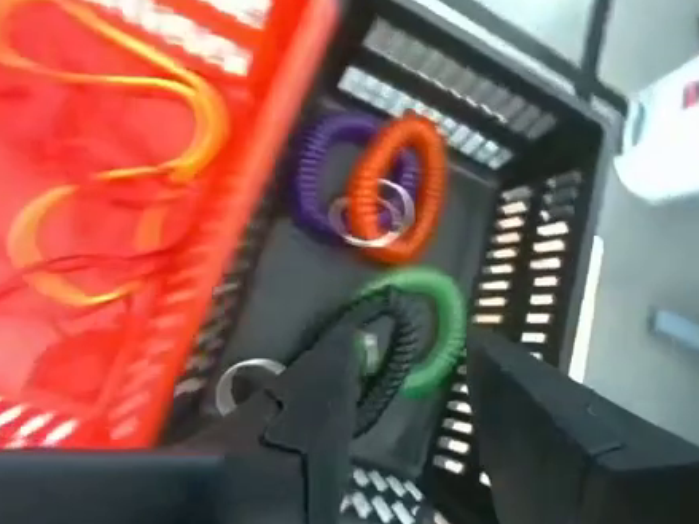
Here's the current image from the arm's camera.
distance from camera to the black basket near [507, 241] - 20.4 cm
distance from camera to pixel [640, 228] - 147.9 cm
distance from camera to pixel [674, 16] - 174.2 cm
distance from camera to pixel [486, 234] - 21.4 cm
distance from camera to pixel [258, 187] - 13.3 cm
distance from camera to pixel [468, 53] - 16.8 cm
